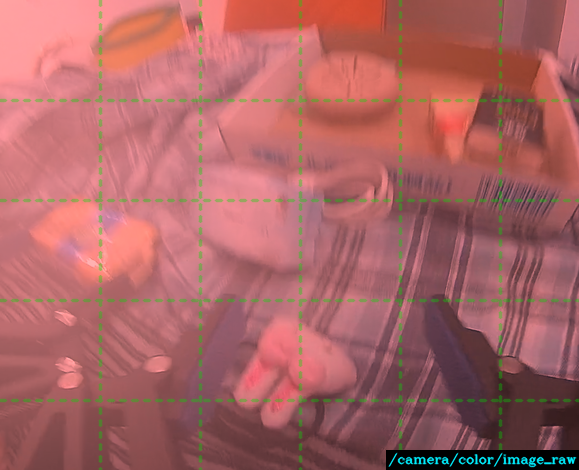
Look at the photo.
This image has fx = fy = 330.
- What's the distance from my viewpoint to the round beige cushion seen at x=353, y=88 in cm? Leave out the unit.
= 24.5
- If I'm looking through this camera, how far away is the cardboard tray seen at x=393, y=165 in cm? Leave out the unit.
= 17.7
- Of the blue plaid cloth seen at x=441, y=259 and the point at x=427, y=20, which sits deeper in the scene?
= point at x=427, y=20
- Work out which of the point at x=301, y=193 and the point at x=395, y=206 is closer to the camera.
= point at x=301, y=193
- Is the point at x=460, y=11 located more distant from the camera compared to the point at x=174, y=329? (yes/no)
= yes
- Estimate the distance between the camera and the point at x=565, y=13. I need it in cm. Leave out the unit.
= 59.1
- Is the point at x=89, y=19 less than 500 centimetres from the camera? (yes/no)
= yes
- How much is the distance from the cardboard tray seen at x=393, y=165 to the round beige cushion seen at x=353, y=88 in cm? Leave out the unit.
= 10.5
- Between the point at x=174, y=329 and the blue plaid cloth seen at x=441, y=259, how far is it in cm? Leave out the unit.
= 15.2
